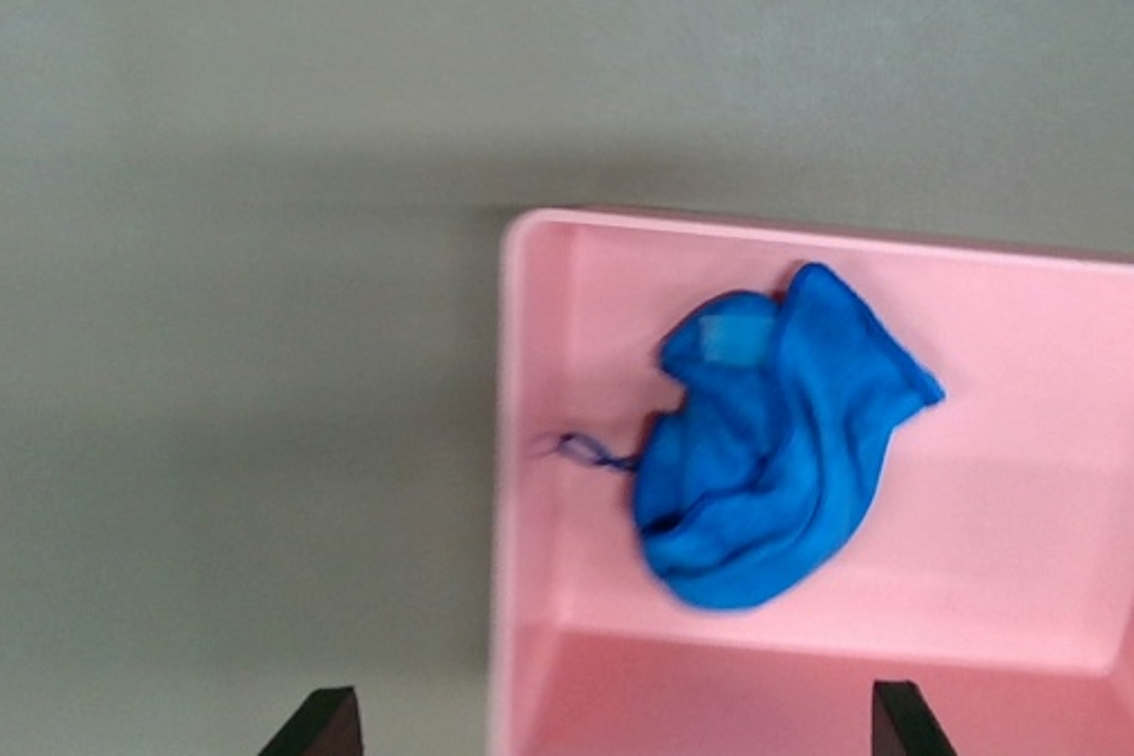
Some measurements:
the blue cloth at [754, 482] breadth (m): 0.15
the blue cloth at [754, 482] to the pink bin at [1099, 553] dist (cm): 19
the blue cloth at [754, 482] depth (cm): 40
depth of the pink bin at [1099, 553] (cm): 43
